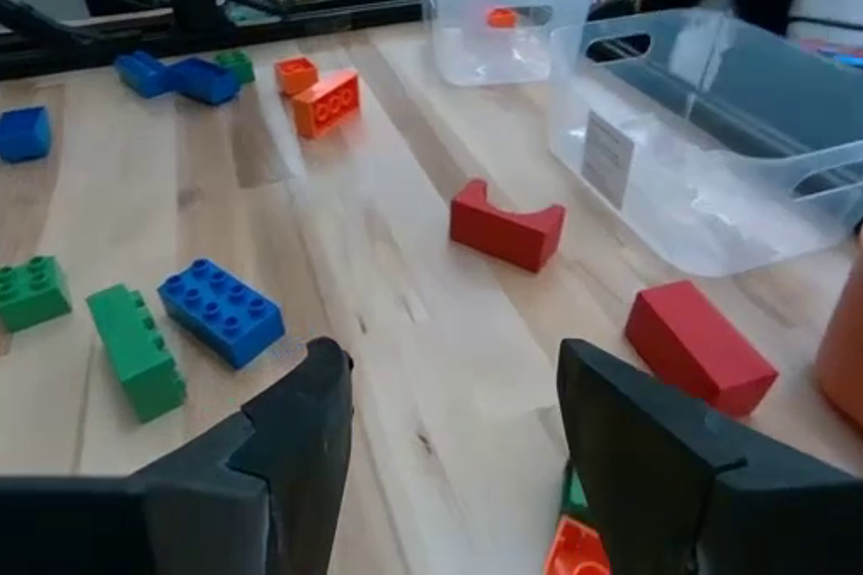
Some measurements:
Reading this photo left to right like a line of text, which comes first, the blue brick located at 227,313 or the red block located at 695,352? The blue brick
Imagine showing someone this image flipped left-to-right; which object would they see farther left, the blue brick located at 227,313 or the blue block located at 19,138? The blue brick
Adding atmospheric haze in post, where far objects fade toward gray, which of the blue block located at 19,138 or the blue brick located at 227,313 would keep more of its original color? The blue brick
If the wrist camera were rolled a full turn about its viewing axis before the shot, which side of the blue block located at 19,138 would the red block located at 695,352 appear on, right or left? Right
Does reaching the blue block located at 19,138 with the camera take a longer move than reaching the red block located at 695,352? Yes
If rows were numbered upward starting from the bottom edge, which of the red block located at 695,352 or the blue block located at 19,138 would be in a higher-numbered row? The blue block
